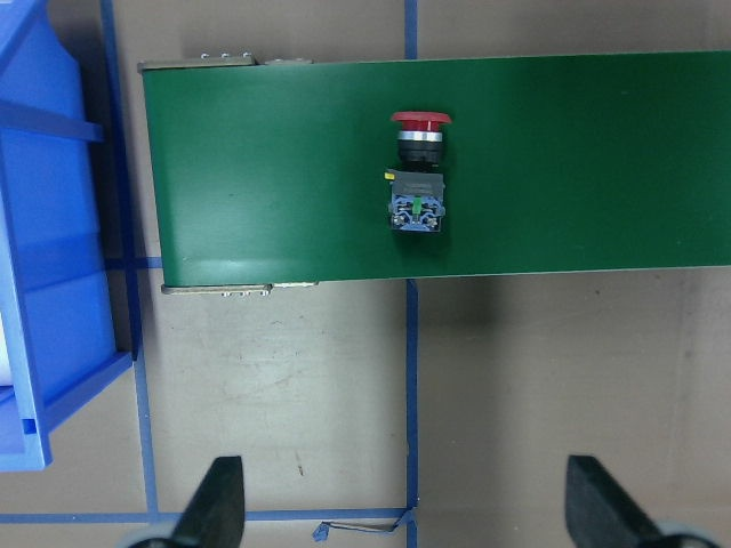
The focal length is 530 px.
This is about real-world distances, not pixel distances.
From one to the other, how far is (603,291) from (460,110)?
212 mm

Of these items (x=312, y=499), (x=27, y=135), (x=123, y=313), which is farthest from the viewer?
(x=312, y=499)

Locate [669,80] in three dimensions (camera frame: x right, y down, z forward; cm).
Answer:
(20.7, -13.5, 36.3)

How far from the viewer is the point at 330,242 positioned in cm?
38.0

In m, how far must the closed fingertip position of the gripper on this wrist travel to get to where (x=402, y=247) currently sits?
0.234

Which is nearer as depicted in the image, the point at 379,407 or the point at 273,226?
the point at 273,226

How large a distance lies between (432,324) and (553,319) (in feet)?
0.347

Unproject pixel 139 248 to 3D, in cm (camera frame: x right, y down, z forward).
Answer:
(-19.4, -2.4, 44.9)

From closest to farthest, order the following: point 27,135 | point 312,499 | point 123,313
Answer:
point 27,135 < point 123,313 < point 312,499

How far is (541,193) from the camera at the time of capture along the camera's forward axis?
14.78 inches

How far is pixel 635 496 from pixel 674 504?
39 millimetres

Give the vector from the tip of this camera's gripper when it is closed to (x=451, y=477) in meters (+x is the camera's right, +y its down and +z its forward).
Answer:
(0.064, 0.128, 0.326)

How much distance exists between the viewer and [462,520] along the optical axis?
494 mm

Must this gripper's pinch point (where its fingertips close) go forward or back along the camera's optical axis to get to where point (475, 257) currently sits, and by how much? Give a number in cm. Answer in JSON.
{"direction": "forward", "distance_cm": 22.2}

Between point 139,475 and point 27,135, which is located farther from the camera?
point 139,475

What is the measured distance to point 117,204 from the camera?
0.442 metres

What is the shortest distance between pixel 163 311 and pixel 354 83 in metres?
0.252

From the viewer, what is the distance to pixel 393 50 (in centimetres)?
42.5

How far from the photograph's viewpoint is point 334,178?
373 mm

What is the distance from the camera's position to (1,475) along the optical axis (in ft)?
1.582

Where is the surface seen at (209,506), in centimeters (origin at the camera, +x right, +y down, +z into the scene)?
(-3.5, 5.1, 11.8)

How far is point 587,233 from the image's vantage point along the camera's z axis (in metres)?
0.380

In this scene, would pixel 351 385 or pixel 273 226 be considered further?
pixel 351 385

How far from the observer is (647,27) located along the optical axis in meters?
0.424

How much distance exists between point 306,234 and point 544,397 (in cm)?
26.3

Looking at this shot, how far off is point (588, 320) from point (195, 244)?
33.3cm

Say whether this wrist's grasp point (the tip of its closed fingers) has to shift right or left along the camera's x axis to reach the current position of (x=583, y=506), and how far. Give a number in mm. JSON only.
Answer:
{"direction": "right", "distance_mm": 42}
